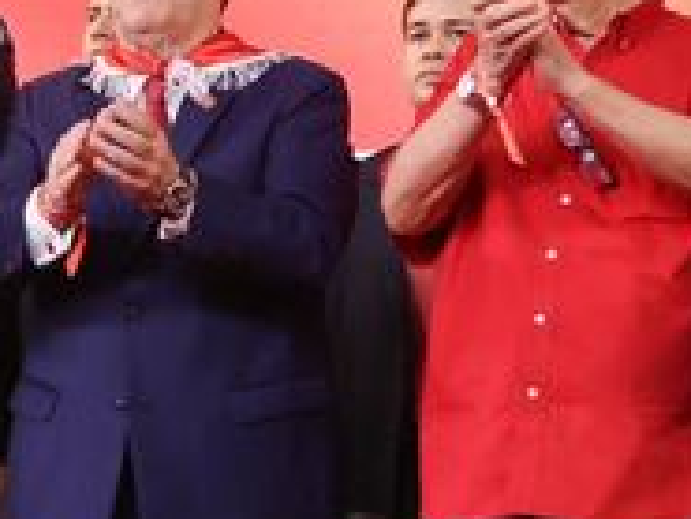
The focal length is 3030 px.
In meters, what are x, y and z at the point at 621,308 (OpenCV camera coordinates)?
(0.30, 0.05, 3.33)

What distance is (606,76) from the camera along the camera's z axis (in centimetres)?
348

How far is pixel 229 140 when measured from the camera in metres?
3.72

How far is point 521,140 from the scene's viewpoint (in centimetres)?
348

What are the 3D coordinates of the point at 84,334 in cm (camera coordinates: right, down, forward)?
(-32, 9, 367)

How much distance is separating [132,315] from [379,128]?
2122 millimetres

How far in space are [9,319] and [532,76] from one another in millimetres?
1043

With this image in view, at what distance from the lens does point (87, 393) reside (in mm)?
3626

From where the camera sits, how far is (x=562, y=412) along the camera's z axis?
3.31 meters

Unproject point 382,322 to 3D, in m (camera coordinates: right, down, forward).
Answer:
(0.05, 0.09, 4.27)

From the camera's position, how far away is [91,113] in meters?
3.76

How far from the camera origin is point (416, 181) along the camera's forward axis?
11.3ft

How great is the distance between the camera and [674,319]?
10.9ft

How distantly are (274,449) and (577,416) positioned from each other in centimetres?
44

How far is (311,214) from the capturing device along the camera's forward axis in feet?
11.9

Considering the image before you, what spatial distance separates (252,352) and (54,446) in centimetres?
26
